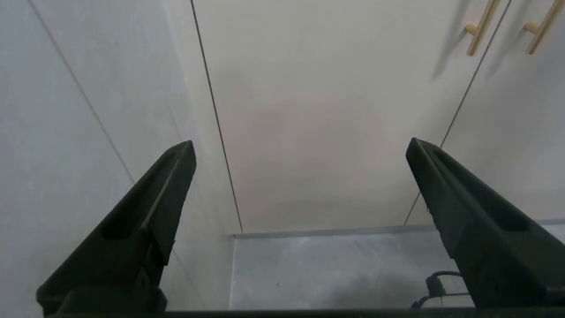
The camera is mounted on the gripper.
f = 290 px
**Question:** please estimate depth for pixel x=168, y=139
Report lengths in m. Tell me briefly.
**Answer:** That's 0.367m.

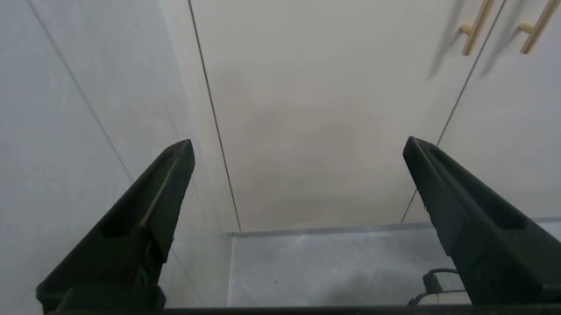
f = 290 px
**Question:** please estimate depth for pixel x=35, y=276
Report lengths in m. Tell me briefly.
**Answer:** That's 0.182m.

